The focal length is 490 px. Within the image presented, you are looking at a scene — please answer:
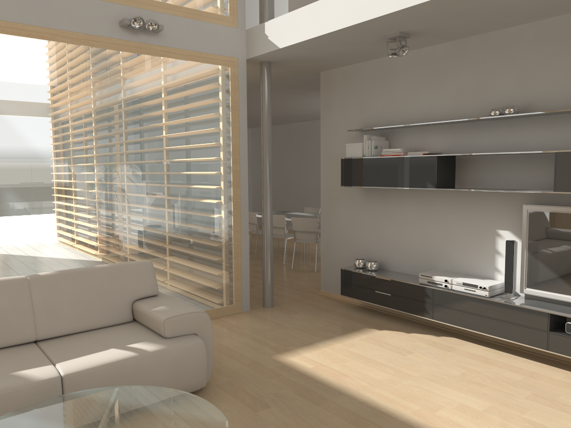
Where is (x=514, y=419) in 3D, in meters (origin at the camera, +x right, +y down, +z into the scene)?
(1.40, 1.26, 3.03)

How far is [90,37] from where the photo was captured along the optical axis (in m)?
4.21

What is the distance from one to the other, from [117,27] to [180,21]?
626mm

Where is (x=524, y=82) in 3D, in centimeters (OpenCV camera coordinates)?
(196, -108, 404)

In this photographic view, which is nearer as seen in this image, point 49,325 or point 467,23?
point 49,325

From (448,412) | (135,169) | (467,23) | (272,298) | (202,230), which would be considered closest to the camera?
(448,412)

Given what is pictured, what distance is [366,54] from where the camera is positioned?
5.02m

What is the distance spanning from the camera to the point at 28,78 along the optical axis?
3943mm

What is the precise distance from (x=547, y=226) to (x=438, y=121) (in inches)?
55.5

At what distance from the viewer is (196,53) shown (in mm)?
4837

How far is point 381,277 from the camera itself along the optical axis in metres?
4.98

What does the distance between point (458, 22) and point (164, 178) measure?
2907 millimetres

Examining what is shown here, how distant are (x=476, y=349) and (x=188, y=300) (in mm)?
2719

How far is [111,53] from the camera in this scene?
4.34m

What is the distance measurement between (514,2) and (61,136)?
3.64m

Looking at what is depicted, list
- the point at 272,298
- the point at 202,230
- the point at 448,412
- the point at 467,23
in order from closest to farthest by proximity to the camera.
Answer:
1. the point at 448,412
2. the point at 467,23
3. the point at 202,230
4. the point at 272,298

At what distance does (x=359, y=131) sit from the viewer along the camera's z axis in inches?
211

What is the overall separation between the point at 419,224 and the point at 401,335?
1118 mm

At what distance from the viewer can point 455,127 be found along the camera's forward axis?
456cm

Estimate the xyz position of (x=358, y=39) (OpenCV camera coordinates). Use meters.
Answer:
(0.66, -1.57, 4.46)

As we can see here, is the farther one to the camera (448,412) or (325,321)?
(325,321)

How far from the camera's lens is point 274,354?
414 centimetres

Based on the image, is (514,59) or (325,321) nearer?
(514,59)
